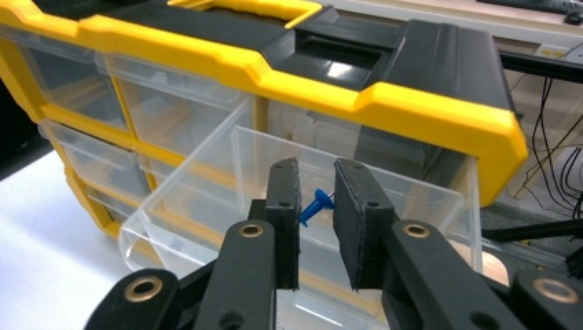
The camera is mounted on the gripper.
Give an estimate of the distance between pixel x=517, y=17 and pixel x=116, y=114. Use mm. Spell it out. one thousand three hundred eight millimetres
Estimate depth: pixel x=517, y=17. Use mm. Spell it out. one thousand thirty-three millimetres
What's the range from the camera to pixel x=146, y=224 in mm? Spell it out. one hundred four millimetres
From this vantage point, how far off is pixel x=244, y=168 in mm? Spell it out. one hundred sixty-eight millimetres
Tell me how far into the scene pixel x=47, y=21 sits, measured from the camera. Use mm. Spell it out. two hundred eleven millimetres
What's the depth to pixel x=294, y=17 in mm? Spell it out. two hundred fifty-seven millimetres
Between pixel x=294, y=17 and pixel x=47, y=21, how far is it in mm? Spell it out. one hundred eighty-four millimetres
